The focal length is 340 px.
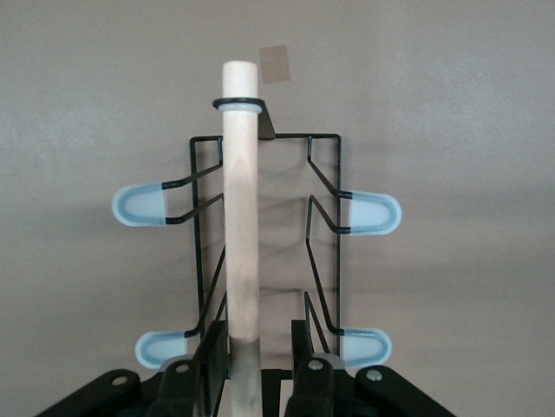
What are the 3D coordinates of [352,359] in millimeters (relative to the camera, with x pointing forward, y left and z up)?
(166, -36, -73)

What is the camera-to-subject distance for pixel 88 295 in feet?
1.058

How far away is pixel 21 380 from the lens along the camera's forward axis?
0.337 m

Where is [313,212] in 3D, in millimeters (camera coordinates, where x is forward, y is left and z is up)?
(306, -30, 0)

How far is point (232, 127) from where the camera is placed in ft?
0.397

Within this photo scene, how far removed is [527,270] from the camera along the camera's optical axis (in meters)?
0.309

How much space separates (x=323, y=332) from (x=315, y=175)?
0.150 m

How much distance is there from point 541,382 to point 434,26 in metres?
0.347

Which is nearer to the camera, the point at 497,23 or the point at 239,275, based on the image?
the point at 239,275

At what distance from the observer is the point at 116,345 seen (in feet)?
1.080

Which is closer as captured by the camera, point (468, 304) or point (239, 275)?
point (239, 275)

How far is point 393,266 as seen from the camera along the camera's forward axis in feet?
1.022

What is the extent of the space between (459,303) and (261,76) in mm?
276

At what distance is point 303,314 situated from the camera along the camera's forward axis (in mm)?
320

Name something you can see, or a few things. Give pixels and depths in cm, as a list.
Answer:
- rod [241,217]: 12.7 cm

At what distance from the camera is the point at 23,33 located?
289mm

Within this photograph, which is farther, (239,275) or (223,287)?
(223,287)

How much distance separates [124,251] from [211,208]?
9.3cm
